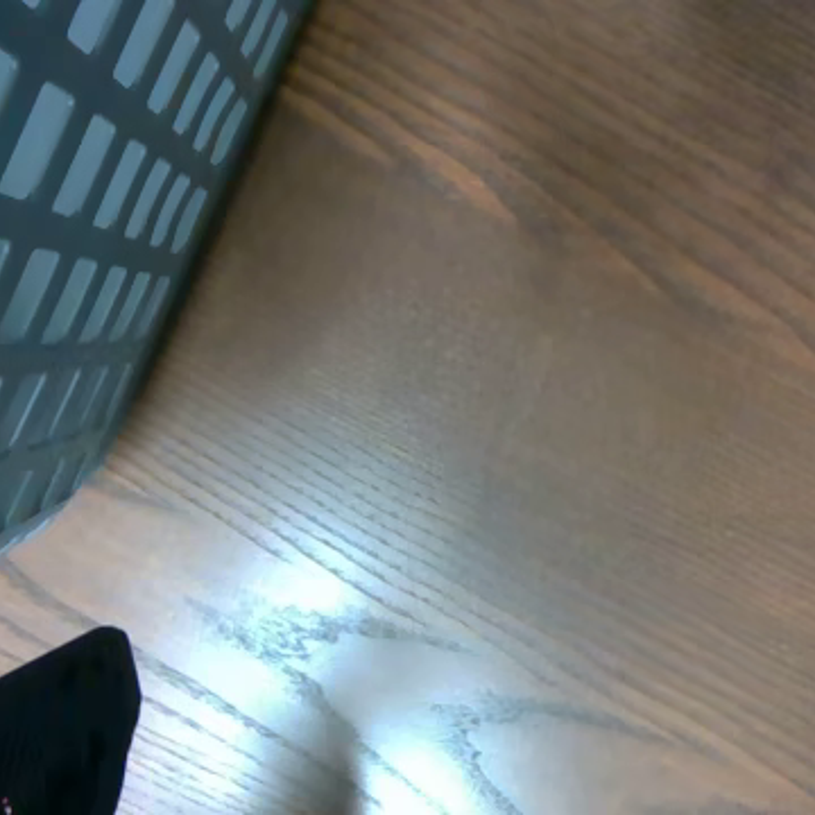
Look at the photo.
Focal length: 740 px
> Operator question: how far should I jog the arm left/right and up/down to center on the grey basket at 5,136?
left: 9.9 centimetres, then up: 5.6 centimetres
> Determine if the end effector, advanced 7.1 centimetres along its pointing direction, would still be short of the grey basket. Answer yes or no.
yes
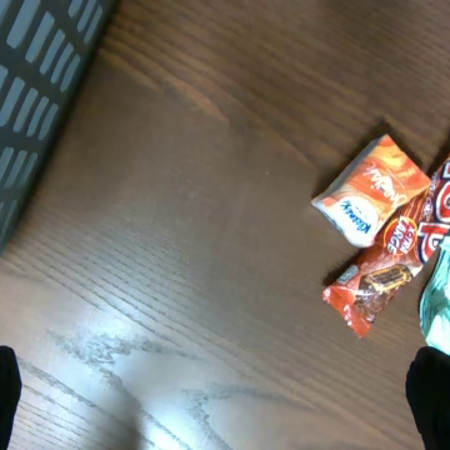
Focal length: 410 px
> Determine if the end effector, advanced 9.4 centimetres along its pointing direction, would still be short of the orange snack packet at 381,180. Answer yes or no.
yes
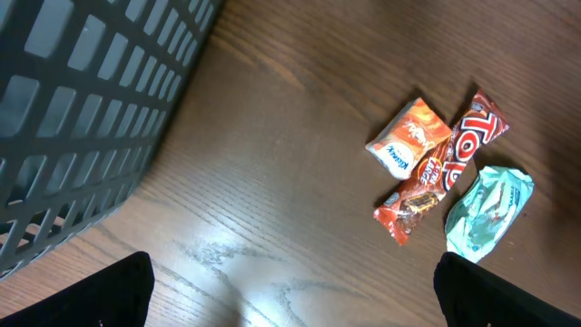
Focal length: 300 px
> Determine if the end effector, advanced 8 centimetres along its pointing direction, would still be short of the orange snack packet at 416,131. Answer yes or no.
yes
